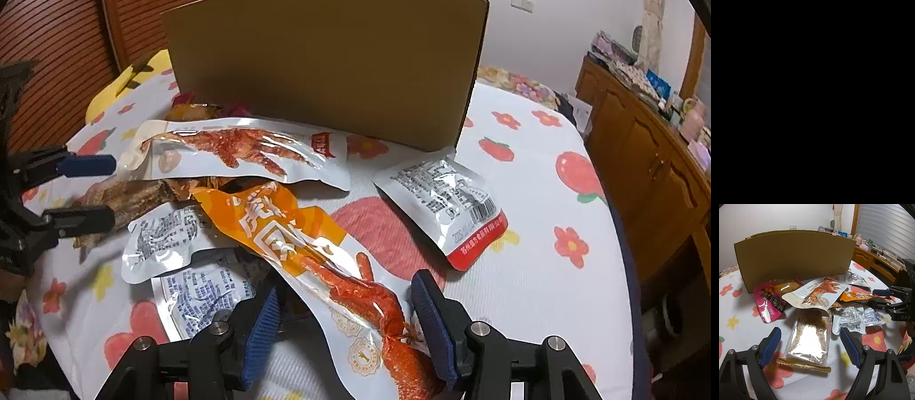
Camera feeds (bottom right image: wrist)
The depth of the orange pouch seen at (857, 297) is 17 cm.
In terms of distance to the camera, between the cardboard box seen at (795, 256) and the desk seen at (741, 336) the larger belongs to the cardboard box.
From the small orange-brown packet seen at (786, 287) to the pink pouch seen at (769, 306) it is 4 cm.
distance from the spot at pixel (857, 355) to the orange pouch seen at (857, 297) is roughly 13 cm
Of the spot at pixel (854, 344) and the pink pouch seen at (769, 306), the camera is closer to the spot at pixel (854, 344).
